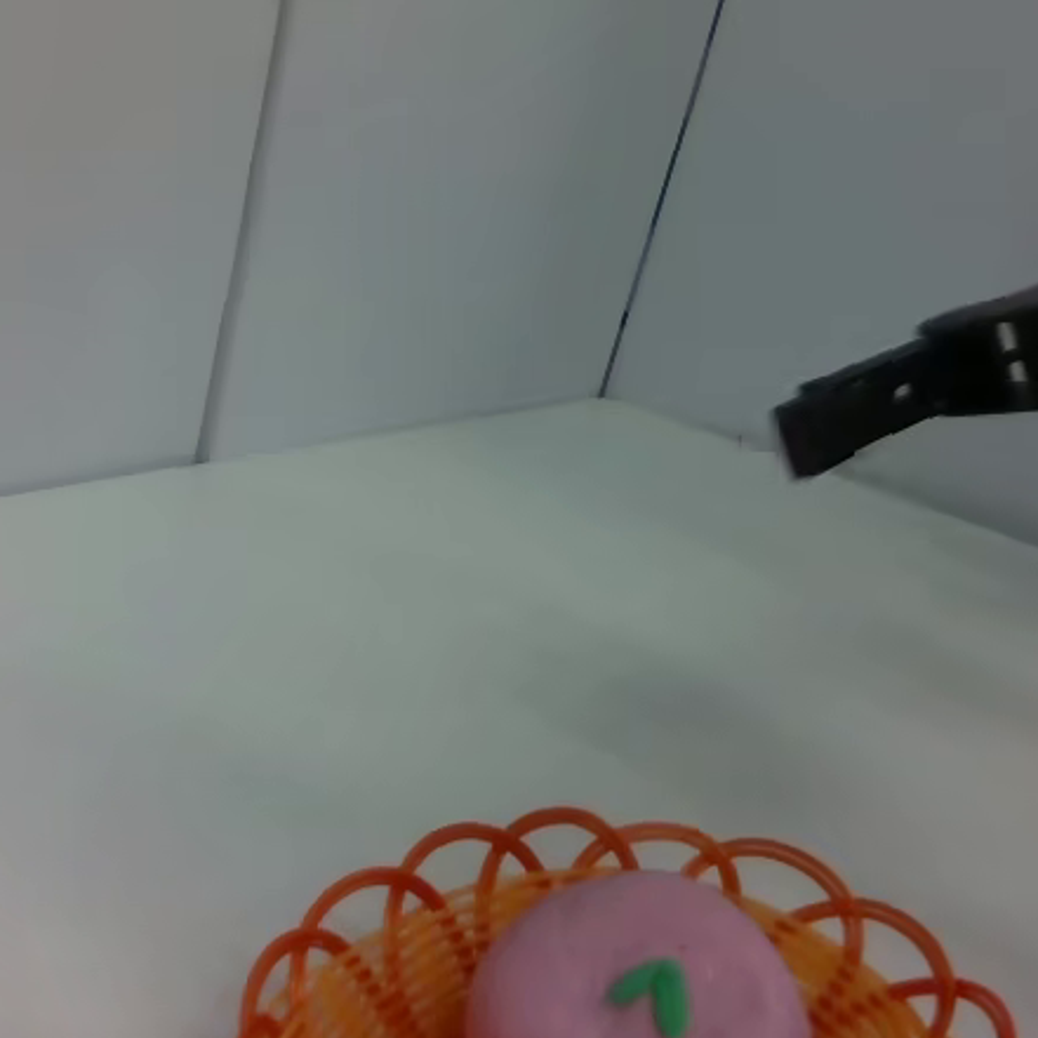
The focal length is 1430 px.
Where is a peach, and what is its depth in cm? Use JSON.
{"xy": [639, 1025], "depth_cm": 26.5}
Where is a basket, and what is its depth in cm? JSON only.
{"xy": [340, 992], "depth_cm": 28.9}
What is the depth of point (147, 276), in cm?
57.4
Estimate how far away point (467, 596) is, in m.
0.565
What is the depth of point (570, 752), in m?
0.461
